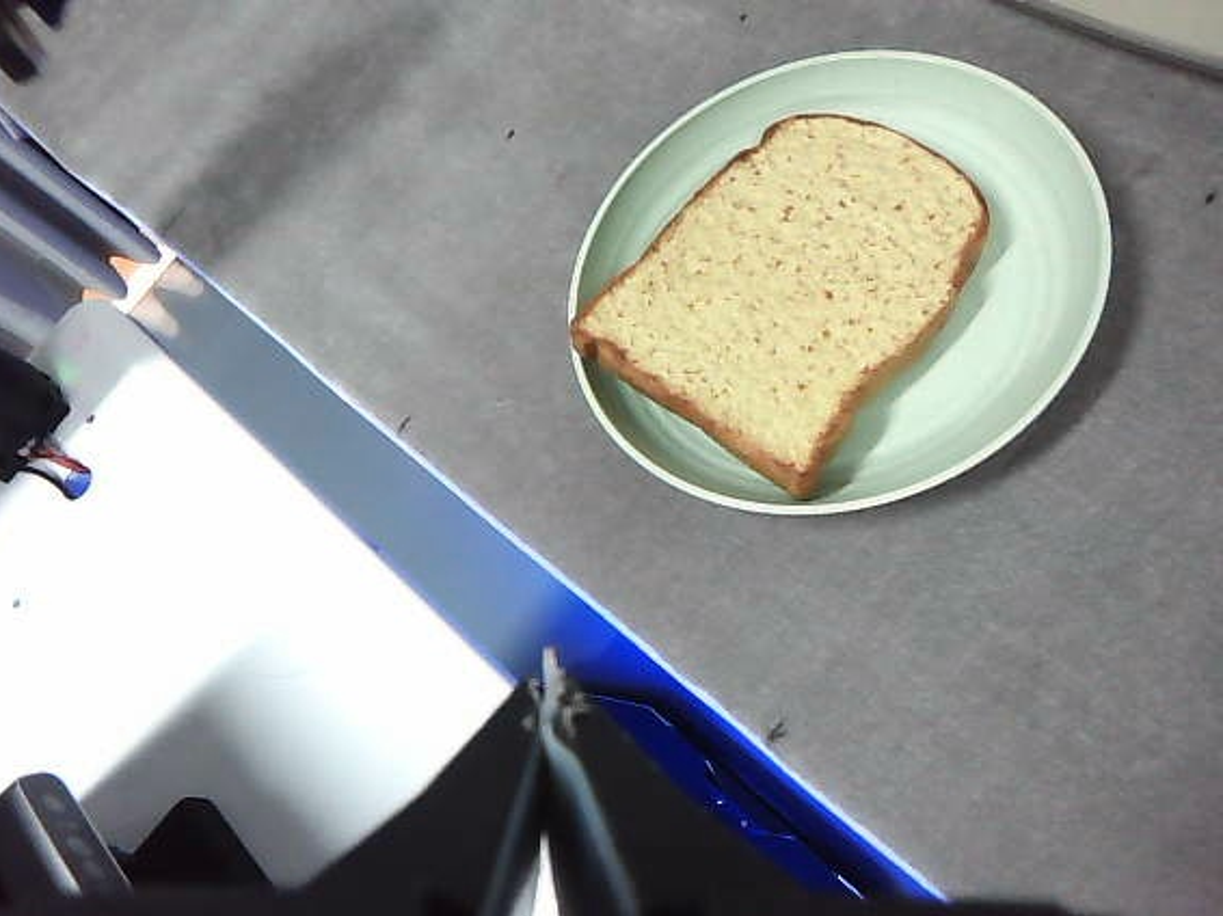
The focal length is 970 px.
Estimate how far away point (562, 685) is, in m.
0.126
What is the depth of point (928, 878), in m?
0.315
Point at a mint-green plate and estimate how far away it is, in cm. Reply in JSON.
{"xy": [1023, 322], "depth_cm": 35.5}
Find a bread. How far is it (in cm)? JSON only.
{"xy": [813, 268], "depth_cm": 36.9}
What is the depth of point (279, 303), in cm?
50.5
